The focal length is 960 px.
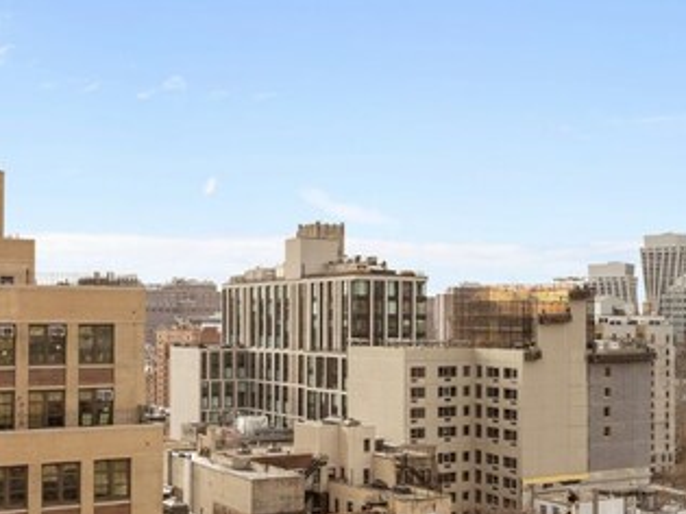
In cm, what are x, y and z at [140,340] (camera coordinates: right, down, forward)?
(-1079, 448, 5023)

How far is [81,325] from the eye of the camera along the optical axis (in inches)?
1936

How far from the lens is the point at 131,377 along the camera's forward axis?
50.6 m

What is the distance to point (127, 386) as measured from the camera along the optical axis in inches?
1986

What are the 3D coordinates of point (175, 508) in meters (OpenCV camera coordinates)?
(-10.96, 16.51, 61.62)

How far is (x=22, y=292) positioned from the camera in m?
47.4

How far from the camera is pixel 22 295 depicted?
47347mm

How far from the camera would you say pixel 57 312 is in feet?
159

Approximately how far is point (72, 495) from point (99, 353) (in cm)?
750

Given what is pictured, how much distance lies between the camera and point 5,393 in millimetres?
46816

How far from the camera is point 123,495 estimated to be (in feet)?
159

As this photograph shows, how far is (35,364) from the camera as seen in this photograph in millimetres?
47745

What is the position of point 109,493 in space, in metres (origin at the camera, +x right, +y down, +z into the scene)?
(-12.01, 12.23, 48.19)
